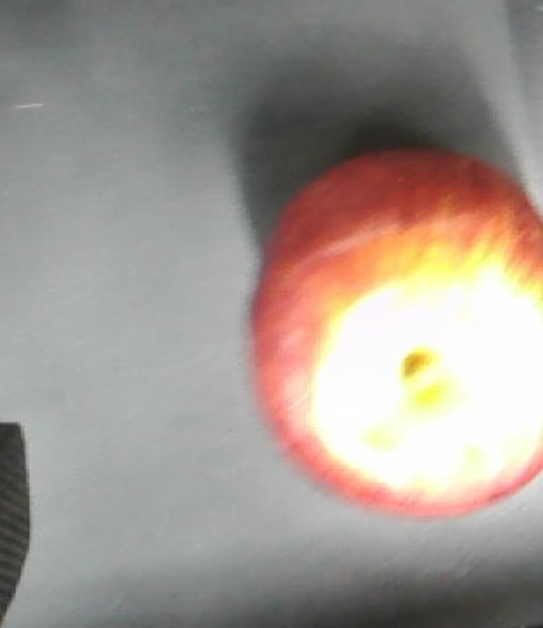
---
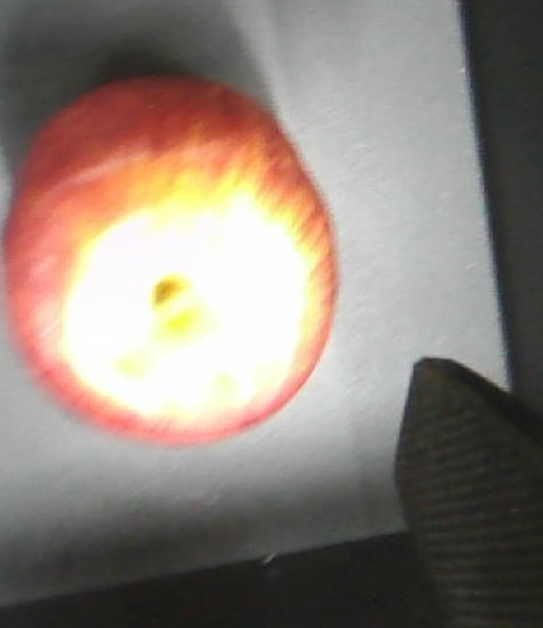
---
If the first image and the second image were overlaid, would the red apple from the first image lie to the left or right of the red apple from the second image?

right

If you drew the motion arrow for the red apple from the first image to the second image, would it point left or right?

left

